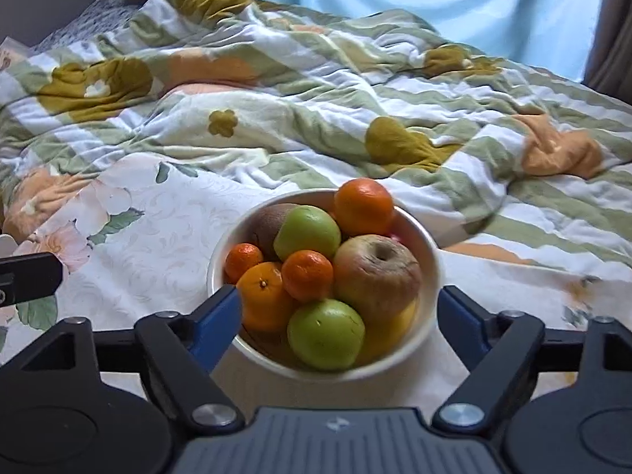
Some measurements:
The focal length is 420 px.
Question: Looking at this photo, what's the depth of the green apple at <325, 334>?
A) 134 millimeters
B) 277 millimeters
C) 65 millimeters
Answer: B

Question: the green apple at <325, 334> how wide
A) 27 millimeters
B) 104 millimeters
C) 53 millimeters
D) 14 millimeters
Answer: C

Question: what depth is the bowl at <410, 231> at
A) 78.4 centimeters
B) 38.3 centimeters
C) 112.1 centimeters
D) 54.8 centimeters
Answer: B

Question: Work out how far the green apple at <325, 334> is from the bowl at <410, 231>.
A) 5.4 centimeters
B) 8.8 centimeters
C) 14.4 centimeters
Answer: C

